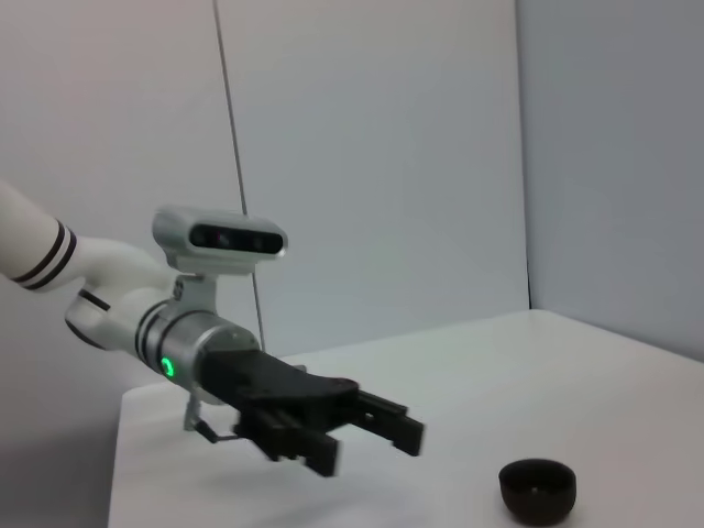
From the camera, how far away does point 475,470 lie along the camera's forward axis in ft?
1.749

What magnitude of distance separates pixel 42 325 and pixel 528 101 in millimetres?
676

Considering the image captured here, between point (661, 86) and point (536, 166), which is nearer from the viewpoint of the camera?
point (661, 86)

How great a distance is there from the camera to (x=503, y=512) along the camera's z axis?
0.472m

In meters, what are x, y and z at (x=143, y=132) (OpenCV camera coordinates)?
(-0.246, -0.152, 0.766)

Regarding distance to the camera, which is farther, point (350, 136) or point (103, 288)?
point (350, 136)

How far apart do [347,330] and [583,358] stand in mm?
304

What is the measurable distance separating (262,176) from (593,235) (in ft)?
1.381

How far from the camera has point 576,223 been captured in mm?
869

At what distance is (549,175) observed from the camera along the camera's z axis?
90.0cm

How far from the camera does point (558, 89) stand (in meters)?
0.852

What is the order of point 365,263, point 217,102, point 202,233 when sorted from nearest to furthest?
point 202,233 < point 217,102 < point 365,263

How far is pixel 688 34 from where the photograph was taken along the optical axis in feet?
2.172

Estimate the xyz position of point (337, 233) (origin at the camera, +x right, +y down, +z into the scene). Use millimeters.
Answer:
(-29, -41, 867)

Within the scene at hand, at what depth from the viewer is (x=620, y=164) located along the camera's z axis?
0.777 metres

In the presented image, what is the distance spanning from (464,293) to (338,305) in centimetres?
19.0

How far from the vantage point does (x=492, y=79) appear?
902mm
